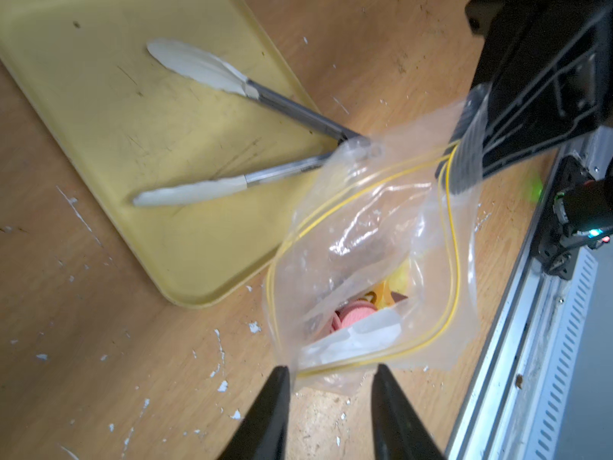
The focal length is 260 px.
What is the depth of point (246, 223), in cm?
25.3
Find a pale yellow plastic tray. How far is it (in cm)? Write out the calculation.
Pixel: (145, 130)
Edges: (77, 170), (268, 38)
Apparent size = sqrt((268 - 77)**2 + (170 - 38)**2) = 232 px
Real size ~ 23.4 cm
Depth = focal length * real size / apparent size = 260 * 23.4 / 232 = 26.2 cm
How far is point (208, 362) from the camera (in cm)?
22.0
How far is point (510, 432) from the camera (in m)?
0.293
